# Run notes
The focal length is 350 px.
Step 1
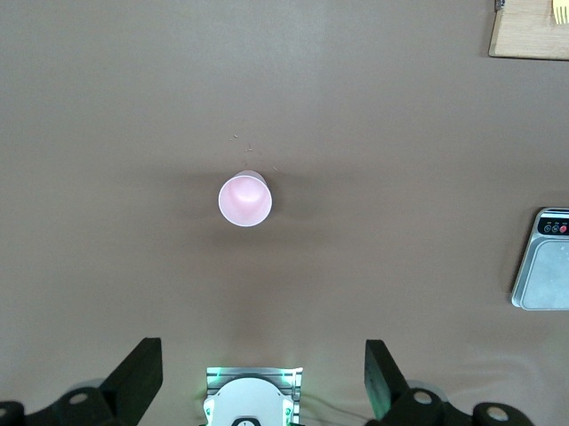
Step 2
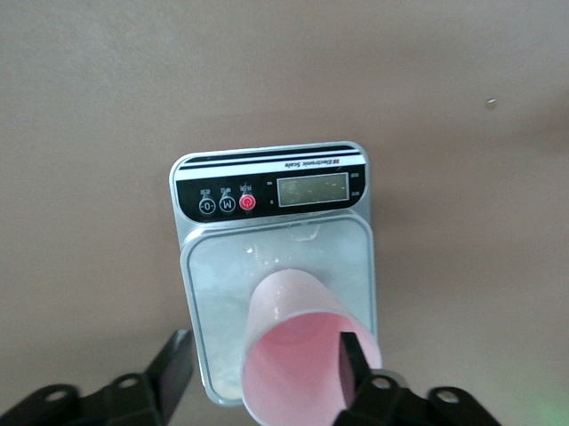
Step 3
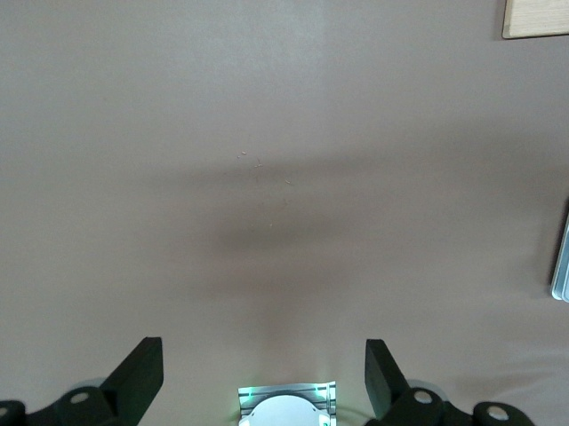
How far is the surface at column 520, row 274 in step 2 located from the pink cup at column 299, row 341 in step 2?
~243mm
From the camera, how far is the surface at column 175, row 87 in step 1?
~510mm
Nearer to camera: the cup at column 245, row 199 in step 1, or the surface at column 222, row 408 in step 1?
The cup at column 245, row 199 in step 1
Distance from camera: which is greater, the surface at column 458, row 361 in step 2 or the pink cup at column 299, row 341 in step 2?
The surface at column 458, row 361 in step 2
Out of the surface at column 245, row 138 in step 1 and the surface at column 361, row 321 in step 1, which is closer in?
The surface at column 245, row 138 in step 1
